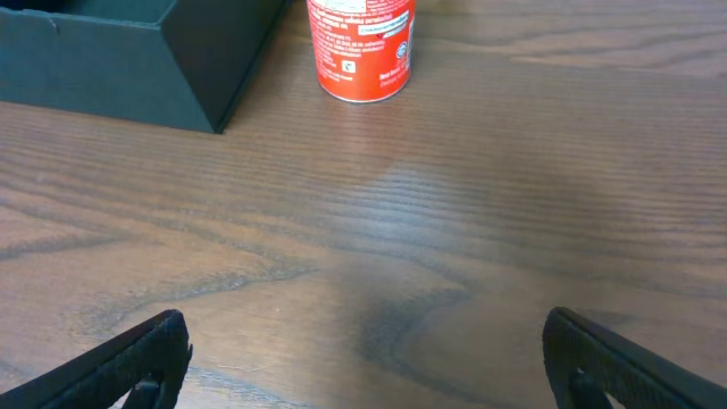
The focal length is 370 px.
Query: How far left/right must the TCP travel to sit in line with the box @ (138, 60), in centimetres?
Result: left by 11.8
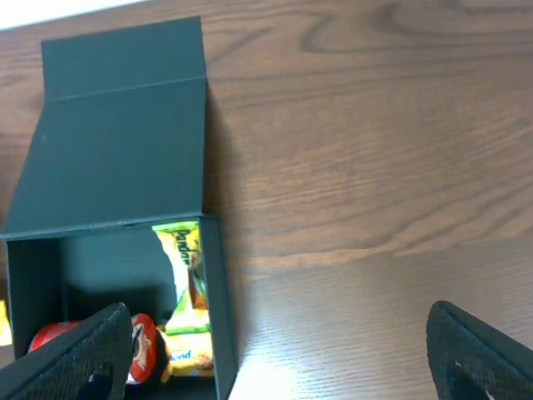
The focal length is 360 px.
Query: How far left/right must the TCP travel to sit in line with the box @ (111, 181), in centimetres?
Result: left by 16.6
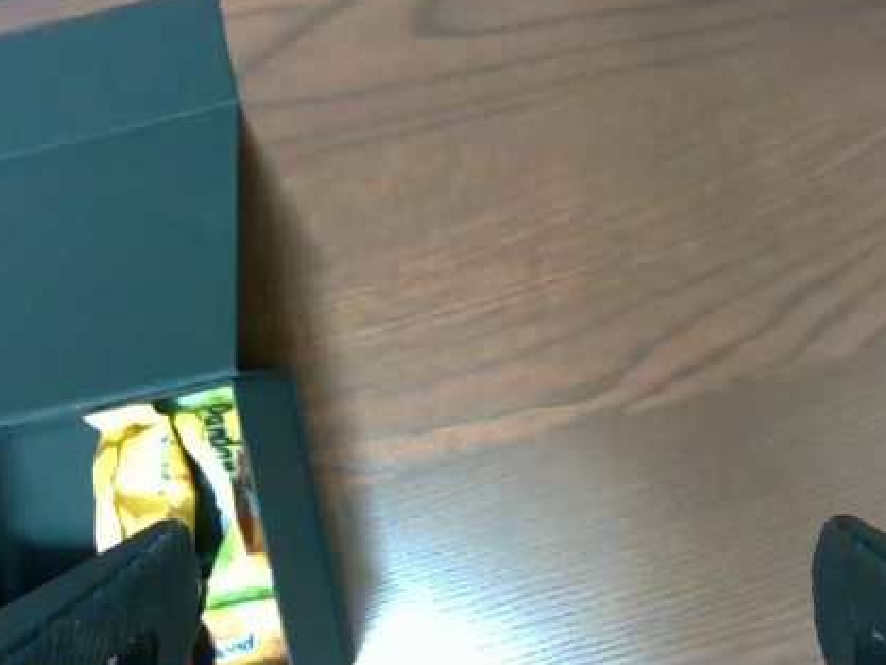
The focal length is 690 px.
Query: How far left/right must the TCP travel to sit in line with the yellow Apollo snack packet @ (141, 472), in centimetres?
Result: left by 19.3
